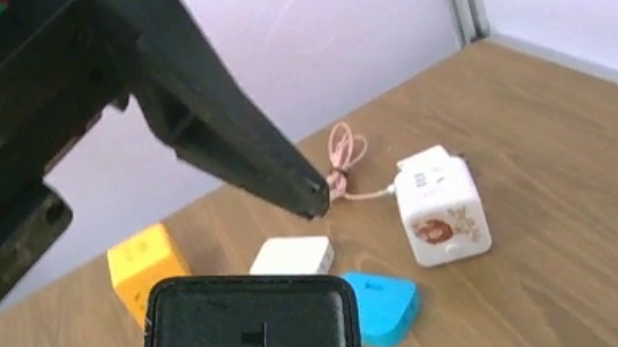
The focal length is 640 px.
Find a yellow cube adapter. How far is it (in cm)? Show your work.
Pixel: (145, 260)
Opposite edges: (118, 292), (179, 256)
Apparent size = sqrt((179 - 118)^2 + (292 - 256)^2) = 71 px
Real size: about 6.0 cm
Distance = focal length * real size / apparent size = 640 * 6.0 / 71 = 54.1 cm
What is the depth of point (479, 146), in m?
0.583
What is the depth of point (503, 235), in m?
0.483
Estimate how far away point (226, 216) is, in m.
0.663
